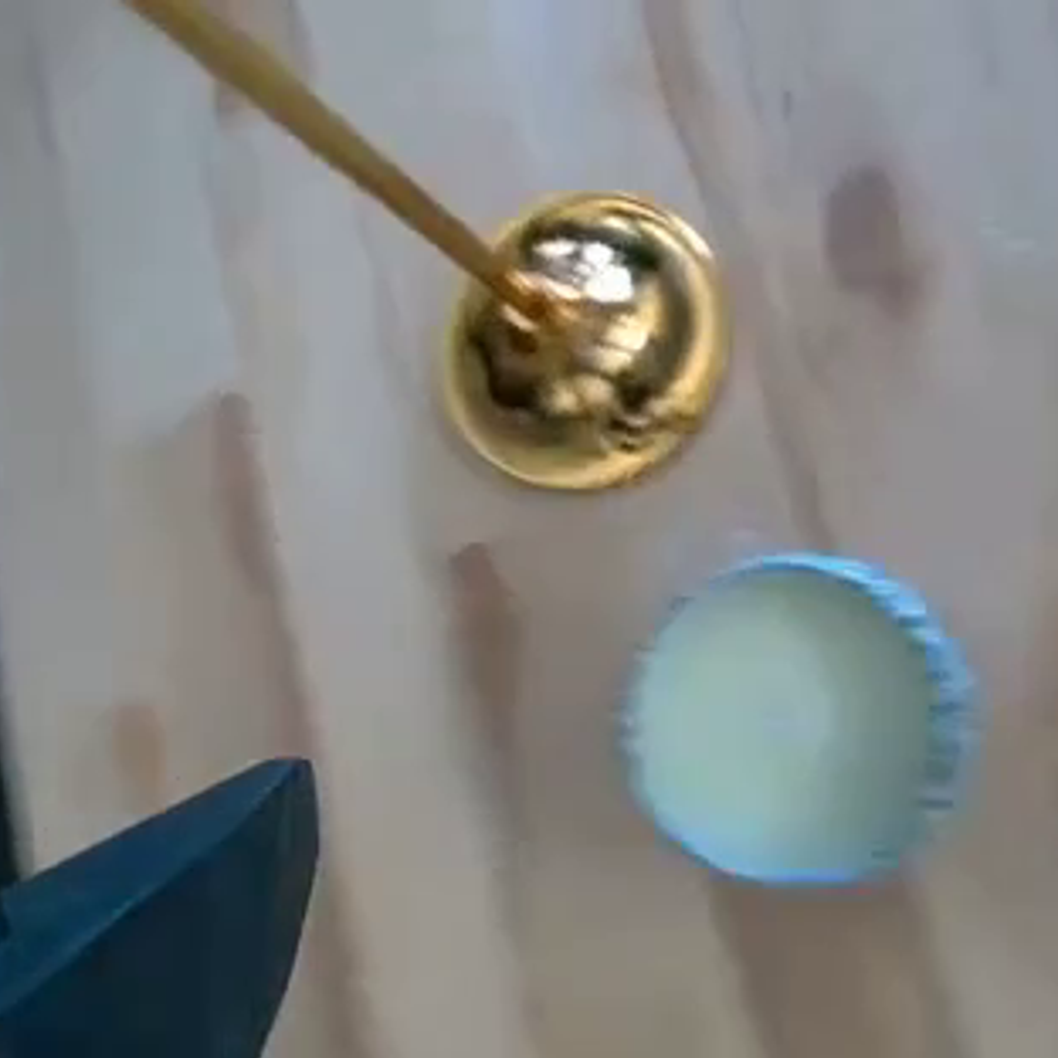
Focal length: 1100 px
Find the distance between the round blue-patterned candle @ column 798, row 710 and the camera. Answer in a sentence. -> The picture puts the round blue-patterned candle @ column 798, row 710 at a depth of 202 mm.
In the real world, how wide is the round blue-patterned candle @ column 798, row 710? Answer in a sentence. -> A grasp on the round blue-patterned candle @ column 798, row 710 requires a jaw opening of about 63 mm.
